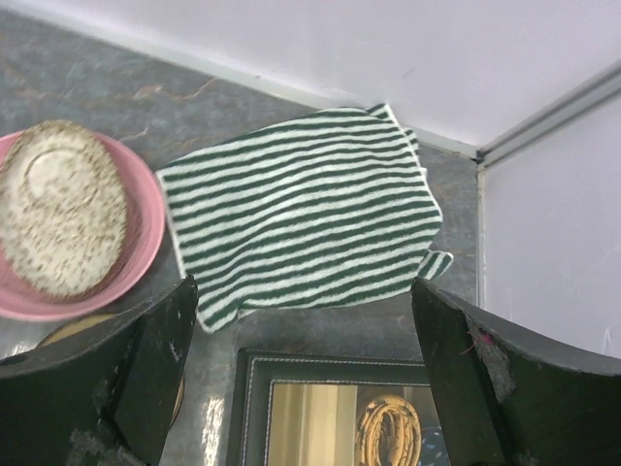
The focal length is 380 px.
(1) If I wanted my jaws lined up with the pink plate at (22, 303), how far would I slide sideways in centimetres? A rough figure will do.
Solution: About 27 centimeters left.
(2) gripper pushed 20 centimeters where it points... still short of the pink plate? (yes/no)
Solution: No
